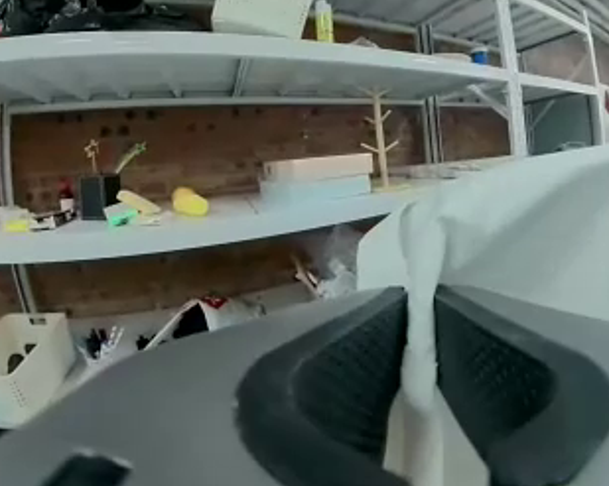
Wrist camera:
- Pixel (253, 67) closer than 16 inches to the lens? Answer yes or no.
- no
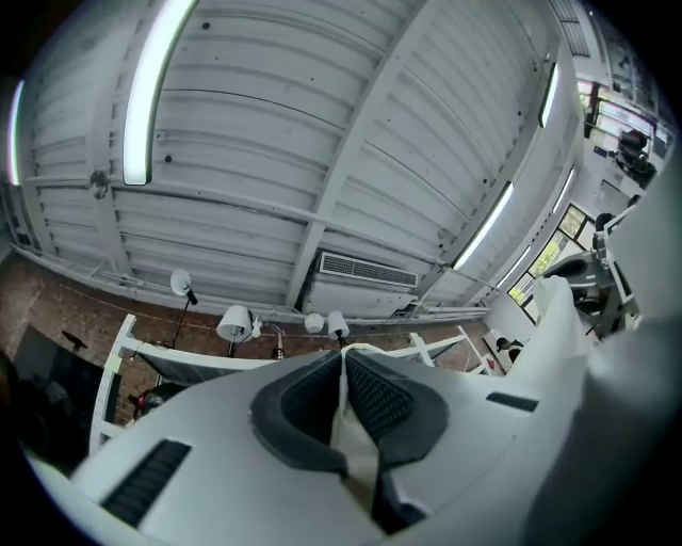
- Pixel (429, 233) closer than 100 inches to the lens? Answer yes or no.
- yes
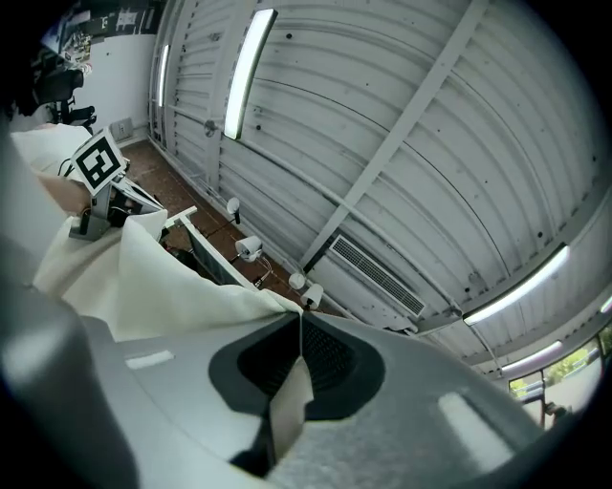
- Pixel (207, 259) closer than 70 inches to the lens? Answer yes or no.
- yes
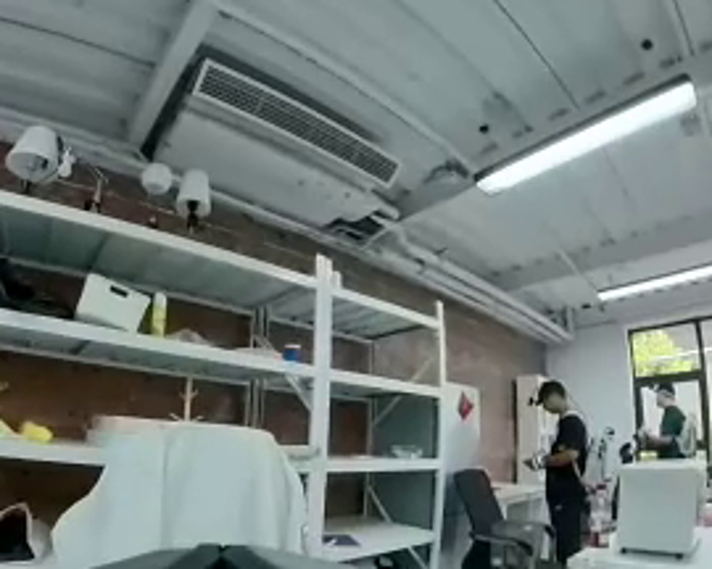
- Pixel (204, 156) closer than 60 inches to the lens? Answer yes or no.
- no
